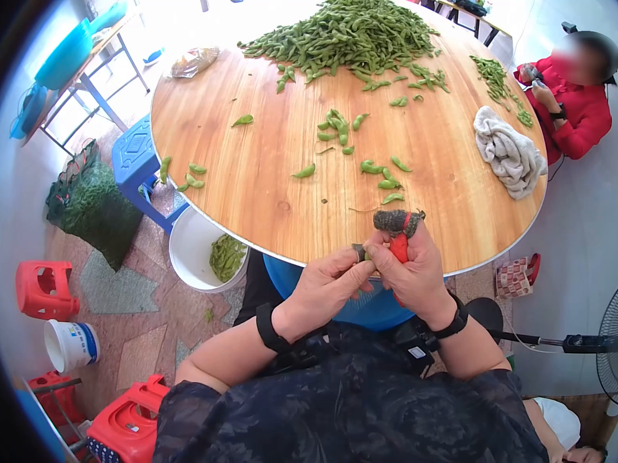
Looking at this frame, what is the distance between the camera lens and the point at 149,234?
1093 millimetres

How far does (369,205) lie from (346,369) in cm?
23.4

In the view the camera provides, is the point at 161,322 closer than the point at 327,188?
No

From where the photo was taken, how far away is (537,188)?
1.210ft

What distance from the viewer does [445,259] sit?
32.7cm

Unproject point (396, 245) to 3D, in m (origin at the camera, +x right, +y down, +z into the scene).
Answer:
(0.094, 0.016, 0.244)

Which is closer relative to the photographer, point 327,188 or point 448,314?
point 448,314

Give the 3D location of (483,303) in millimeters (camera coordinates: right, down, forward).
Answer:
(979, 417, 1028)

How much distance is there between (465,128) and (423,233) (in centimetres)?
36.1

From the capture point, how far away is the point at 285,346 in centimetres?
26.9

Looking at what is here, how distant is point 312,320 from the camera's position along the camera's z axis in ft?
0.819

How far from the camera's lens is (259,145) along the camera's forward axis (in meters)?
0.373

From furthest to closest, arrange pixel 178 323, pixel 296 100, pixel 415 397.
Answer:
pixel 178 323 → pixel 296 100 → pixel 415 397

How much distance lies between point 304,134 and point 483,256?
38.1 centimetres

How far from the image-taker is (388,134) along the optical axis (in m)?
0.383

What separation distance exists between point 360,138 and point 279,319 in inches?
12.30

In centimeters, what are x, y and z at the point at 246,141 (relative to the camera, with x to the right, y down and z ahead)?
(-11.0, -15.3, 37.6)

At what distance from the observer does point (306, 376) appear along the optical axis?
8.75 inches

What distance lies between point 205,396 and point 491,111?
749 mm

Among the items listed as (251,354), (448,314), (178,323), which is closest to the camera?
(448,314)

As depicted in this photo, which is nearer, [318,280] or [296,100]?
[318,280]

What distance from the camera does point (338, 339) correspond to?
1.126 ft

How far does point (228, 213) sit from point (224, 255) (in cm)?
77.5
